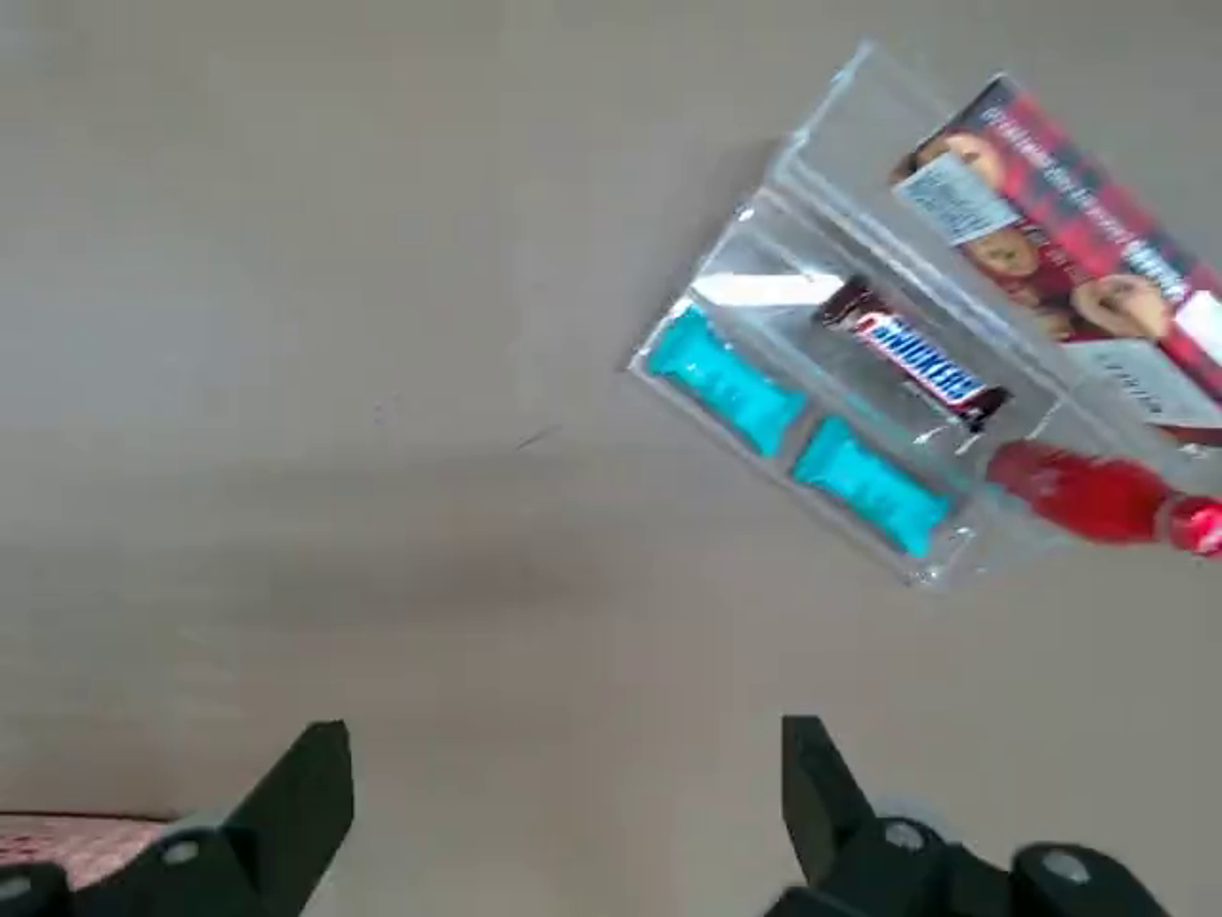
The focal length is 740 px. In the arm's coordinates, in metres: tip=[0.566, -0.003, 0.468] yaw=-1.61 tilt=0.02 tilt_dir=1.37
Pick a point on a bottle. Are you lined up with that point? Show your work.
Bottle: pixel (1110, 501)
Spot straight below the gripper: (618, 465)
Gap right in the picture ≈ 0.275 m
Gap up in the picture ≈ 0.003 m
Picture right, in the arm's axes = (cos(yaw), sin(yaw)) = (cos(-1.61), sin(-1.61)) = (-0.039, -0.999)
Picture up, in the arm's axes = (-sin(yaw), cos(yaw)) = (0.999, -0.039)
Move = gap right · picture right + gap up · picture up = 0.275 · (-0.039, -0.999) + 0.003 · (0.999, -0.039) = (-0.008, -0.275) m
Target = tip + move = (0.566, -0.003) + (-0.008, -0.275) = (0.558, -0.278) m
Distance to move = √((-0.008)² + (-0.275)²) = 0.275 m
Lined up (within 0.02 m)? 0.275 ≥ 0.02, so no
